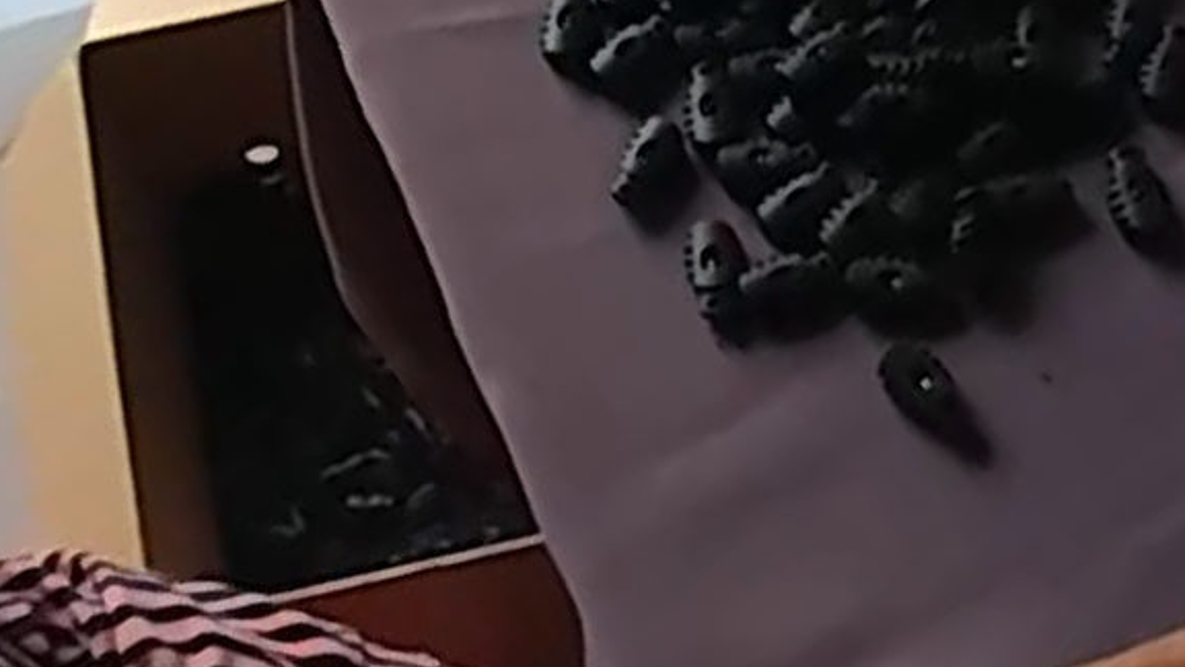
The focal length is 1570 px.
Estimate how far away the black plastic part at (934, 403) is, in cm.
43.8
